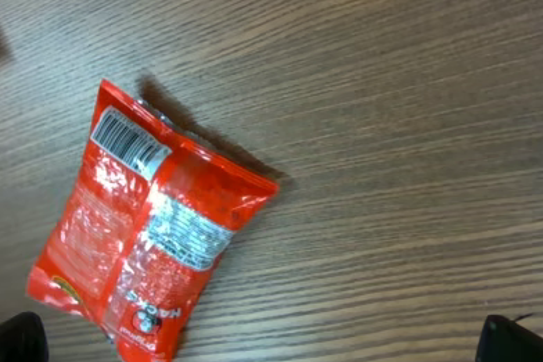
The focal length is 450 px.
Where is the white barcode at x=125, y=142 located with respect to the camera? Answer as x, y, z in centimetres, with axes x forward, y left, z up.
[23.8, 7.2, 1.5]
